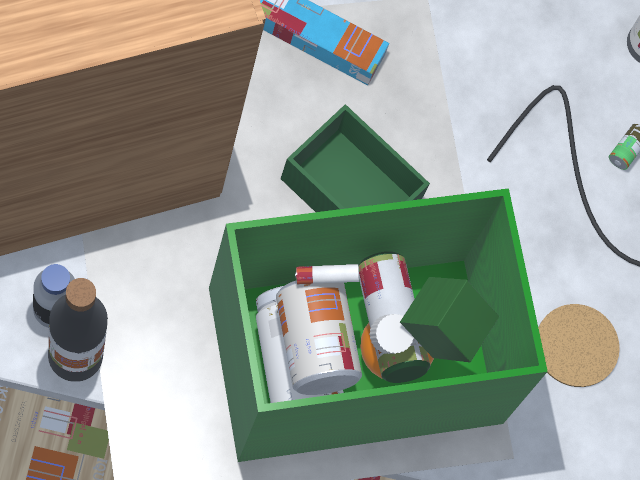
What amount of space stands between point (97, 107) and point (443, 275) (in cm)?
54.6

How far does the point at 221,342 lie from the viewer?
240.3 cm

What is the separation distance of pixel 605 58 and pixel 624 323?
32.7cm

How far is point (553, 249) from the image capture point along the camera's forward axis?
2.523 metres

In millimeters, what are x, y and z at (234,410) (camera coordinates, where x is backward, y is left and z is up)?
(-2367, 92, -183)

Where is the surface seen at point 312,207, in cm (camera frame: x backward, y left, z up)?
(-249.6, 0.8, 3.7)

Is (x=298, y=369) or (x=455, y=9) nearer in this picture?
(x=298, y=369)

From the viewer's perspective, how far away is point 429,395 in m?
2.250

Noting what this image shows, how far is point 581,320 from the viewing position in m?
2.495

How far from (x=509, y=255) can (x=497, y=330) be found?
0.121 m

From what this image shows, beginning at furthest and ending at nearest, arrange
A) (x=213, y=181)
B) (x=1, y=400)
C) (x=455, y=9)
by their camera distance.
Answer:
(x=1, y=400), (x=455, y=9), (x=213, y=181)

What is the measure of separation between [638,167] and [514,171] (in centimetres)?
14.8

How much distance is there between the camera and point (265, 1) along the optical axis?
2.536 metres

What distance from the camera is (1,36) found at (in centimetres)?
200.7

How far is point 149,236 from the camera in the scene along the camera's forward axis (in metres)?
2.465

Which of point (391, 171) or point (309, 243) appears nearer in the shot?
point (309, 243)

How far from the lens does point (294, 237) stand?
2308 mm
